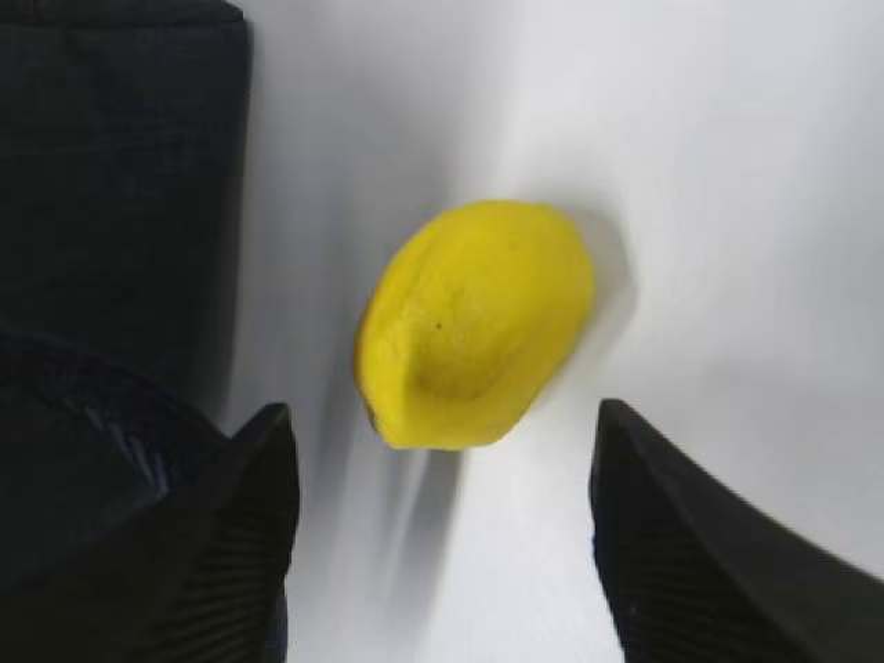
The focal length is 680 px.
In the tool frame, the lemon is offset from the fingertips by 1 centimetre to the right, 1 centimetre up and 3 centimetres forward.
